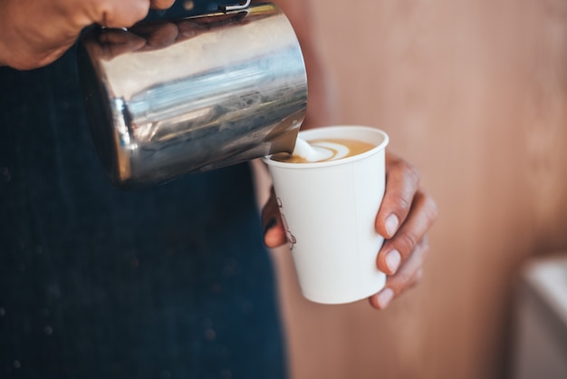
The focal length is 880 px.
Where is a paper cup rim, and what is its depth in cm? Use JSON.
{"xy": [335, 161], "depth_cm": 53.1}
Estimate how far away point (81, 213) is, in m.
0.66
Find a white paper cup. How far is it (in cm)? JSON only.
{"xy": [334, 218], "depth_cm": 55.5}
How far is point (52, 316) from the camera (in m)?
0.67
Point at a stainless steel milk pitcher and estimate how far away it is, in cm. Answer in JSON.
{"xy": [192, 92], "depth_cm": 48.0}
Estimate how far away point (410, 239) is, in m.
0.60
